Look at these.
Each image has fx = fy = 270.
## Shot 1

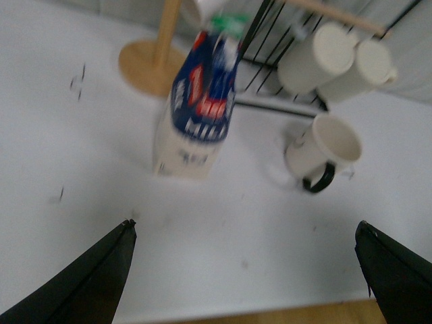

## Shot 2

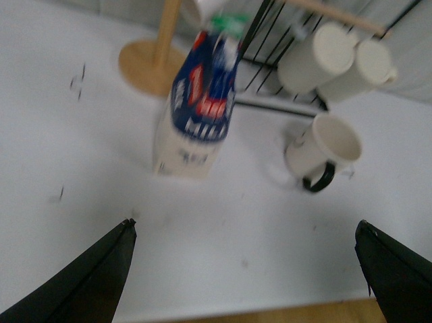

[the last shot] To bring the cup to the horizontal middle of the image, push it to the left.
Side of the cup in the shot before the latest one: right.
